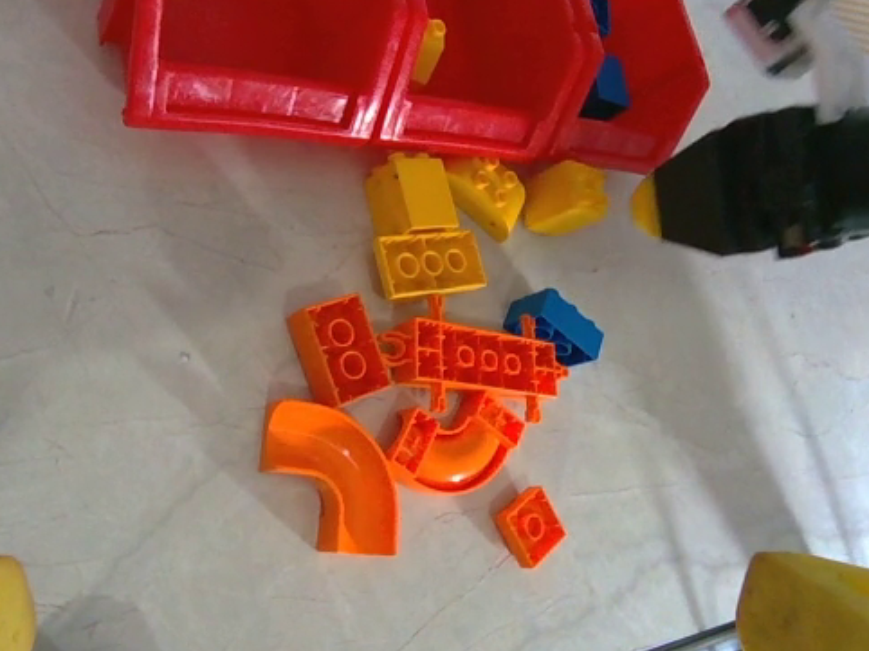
(1) If horizontal pixel positions are counted from the image's right edge, is the blue brick at x=577, y=339's value smaller or larger than the gripper's?
(A) smaller
(B) larger
Solution: A
(2) Would a line sliding down from the top of the photo reach the blue brick at x=577, y=339 before the yellow brick at x=565, y=195?
(A) yes
(B) no
Solution: B
(3) Gripper shoves the blue brick at x=577, y=339 sideways, camera view: which way does it go, left or right?
(A) right
(B) left
Solution: A
